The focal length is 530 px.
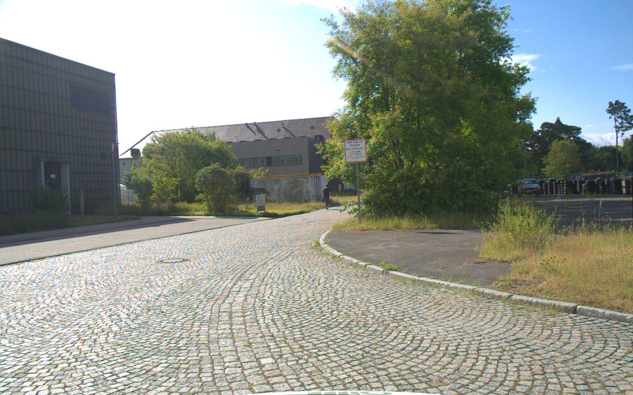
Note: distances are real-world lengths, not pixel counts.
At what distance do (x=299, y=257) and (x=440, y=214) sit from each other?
24.7 feet

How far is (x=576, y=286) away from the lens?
22.3 feet

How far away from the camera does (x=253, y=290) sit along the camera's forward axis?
28.1 feet

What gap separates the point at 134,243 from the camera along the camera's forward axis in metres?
17.6

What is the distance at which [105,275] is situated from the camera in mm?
10539

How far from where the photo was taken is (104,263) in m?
12.6

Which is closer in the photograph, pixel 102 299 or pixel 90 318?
pixel 90 318

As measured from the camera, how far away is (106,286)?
919 centimetres

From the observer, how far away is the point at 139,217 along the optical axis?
3112 centimetres

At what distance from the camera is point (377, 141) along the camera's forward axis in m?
19.1

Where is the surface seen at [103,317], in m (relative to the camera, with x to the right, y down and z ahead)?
(-2.83, 1.52, 6.91)

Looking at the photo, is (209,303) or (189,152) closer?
(209,303)

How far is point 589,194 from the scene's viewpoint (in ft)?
114

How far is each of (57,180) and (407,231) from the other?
28217 millimetres

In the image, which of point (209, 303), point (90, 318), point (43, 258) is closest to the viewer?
point (90, 318)

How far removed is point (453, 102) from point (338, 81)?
445cm

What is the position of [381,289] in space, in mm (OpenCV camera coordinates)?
(910, 1375, 8079)

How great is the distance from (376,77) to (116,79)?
91.8ft

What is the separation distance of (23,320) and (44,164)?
29.5 m

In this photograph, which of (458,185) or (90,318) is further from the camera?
(458,185)

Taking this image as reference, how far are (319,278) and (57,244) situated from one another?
1227cm

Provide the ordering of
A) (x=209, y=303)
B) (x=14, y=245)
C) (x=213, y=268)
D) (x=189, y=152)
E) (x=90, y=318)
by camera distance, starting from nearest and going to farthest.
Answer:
1. (x=90, y=318)
2. (x=209, y=303)
3. (x=213, y=268)
4. (x=14, y=245)
5. (x=189, y=152)

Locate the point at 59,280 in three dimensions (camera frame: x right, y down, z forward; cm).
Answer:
(-502, 159, 1019)
